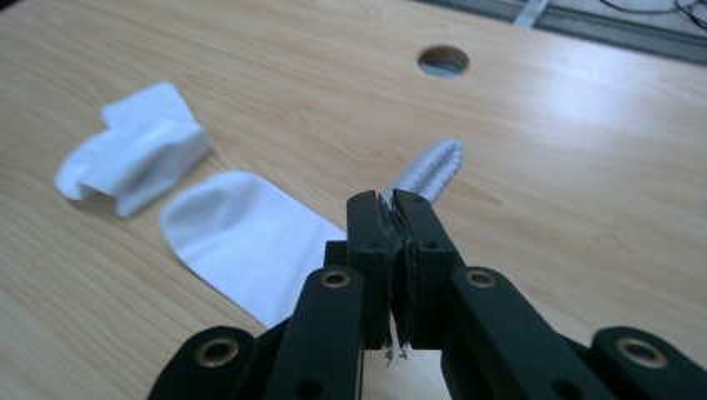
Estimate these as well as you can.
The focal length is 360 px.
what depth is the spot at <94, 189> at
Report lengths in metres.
0.257 m.
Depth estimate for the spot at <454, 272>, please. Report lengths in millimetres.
74 mm.
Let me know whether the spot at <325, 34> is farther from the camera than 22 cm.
Yes.
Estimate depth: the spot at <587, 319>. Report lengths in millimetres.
218 mm.
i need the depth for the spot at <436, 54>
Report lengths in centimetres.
36.8 cm.
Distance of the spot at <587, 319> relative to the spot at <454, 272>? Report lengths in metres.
0.198 m.
